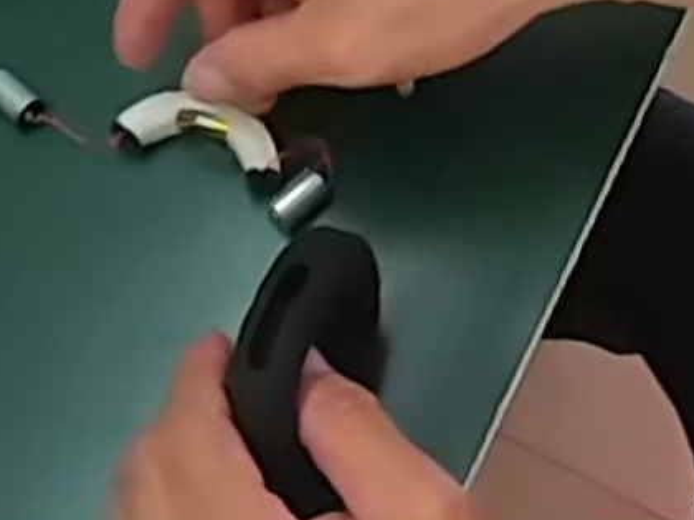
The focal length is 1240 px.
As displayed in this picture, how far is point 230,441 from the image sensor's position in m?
0.317

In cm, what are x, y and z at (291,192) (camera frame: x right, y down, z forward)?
(-1.8, -2.2, 40.4)

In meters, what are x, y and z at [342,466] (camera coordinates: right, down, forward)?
(-0.001, 0.053, 0.329)

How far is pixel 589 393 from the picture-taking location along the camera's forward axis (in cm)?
109.2

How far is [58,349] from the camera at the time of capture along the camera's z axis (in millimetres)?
405

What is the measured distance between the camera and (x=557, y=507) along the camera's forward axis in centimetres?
113.9

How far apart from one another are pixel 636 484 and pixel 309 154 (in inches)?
30.37

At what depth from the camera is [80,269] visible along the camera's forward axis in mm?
414

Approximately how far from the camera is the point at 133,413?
1.303 ft

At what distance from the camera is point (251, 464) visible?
0.314m

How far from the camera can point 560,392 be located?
110.2 cm

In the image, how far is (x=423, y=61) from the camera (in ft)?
1.154

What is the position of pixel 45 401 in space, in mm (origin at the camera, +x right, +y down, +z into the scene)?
(-96, 45, 400)
